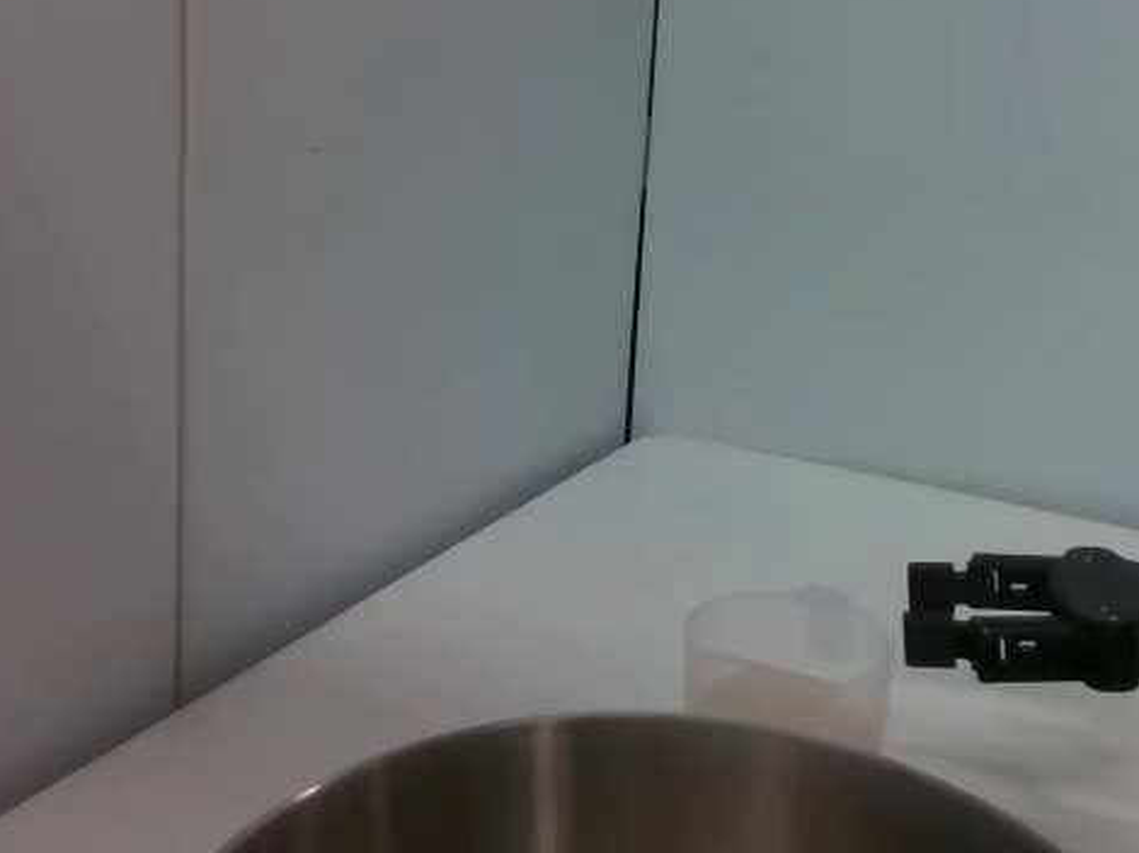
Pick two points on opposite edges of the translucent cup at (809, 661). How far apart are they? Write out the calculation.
True span: about 7.0 cm
Endpoints: (685, 636), (887, 678)
Span in pixels = sqrt((887 - 685)^2 + (678 - 636)^2) = 206 px
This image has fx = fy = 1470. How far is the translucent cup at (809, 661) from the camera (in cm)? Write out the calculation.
Depth = focal length * true span / span in pixels = 1470 * 7.0 / 206 = 50.0 cm
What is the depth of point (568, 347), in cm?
86.0
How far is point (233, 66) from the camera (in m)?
0.564
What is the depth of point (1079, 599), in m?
0.529
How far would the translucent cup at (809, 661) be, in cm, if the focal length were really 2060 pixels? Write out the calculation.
Depth = focal length * true span / span in pixels = 2060 * 7.0 / 206 = 70.0 cm
